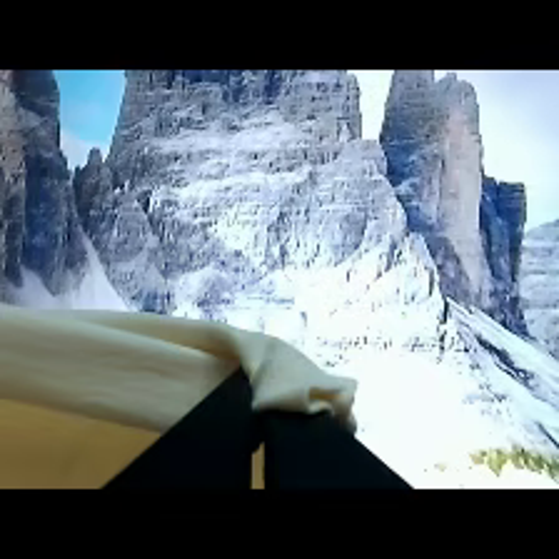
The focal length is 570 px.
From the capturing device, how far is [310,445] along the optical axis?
0.11 m

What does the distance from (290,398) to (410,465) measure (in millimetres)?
255

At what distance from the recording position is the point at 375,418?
0.37 meters

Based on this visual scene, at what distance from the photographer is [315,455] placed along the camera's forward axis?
108mm

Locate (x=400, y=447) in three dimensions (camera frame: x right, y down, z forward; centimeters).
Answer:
(10.0, 8.8, 36.4)

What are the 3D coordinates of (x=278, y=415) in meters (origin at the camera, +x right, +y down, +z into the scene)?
(0.008, 0.024, 0.128)

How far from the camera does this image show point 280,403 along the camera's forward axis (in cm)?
13.4

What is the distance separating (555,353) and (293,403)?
300 millimetres

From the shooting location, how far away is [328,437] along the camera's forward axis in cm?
11.6

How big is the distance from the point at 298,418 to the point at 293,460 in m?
0.02

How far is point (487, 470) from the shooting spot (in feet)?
1.16

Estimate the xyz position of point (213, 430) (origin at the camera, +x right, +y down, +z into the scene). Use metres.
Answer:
(-0.006, 0.025, 0.120)

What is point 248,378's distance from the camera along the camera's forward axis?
151 millimetres

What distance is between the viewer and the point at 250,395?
141mm

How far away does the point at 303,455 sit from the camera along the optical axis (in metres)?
0.11
